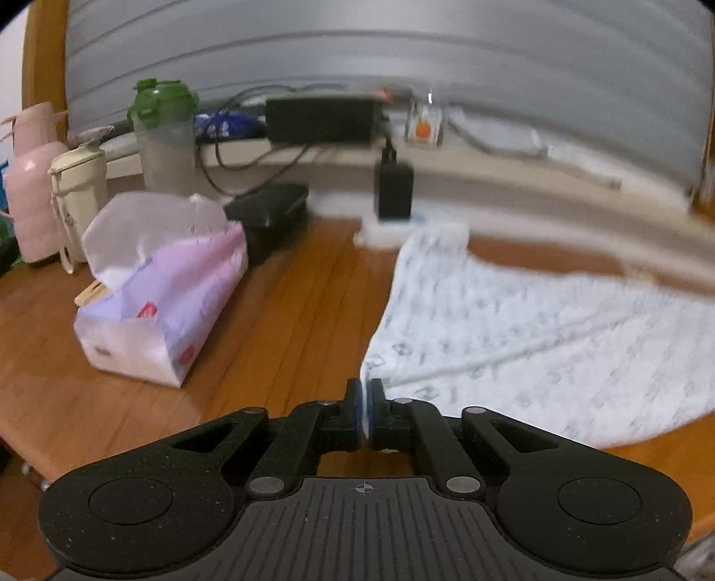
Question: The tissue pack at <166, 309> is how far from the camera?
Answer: Approx. 0.194m

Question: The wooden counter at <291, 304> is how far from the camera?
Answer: Approx. 0.286m

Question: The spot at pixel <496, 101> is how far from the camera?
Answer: Approx. 0.400m

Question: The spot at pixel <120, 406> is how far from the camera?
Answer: Approx. 0.178m

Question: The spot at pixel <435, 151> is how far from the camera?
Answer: Approx. 0.357m

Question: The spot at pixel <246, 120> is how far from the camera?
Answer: Approx. 0.384m

